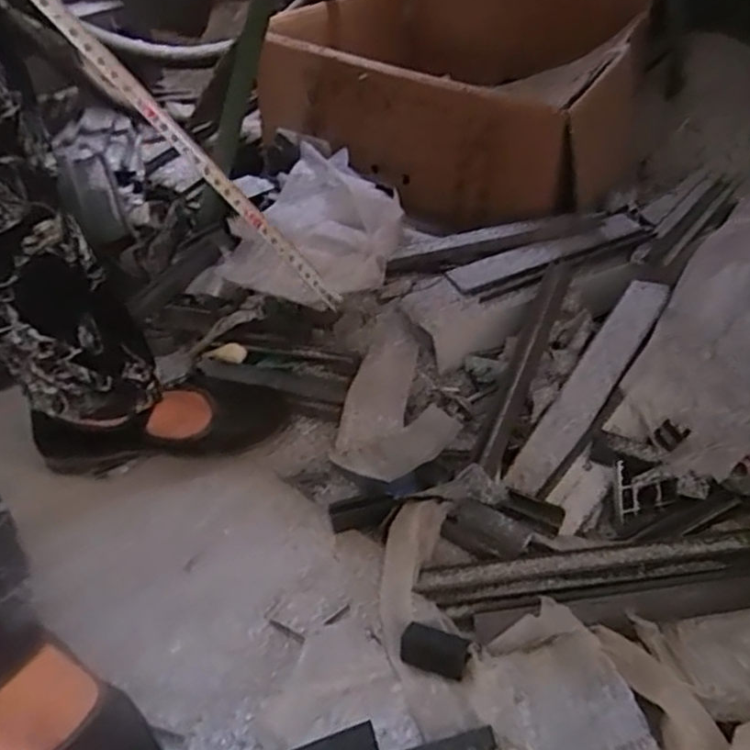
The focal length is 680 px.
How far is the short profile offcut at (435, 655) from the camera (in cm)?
55.8
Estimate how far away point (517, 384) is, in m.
0.730
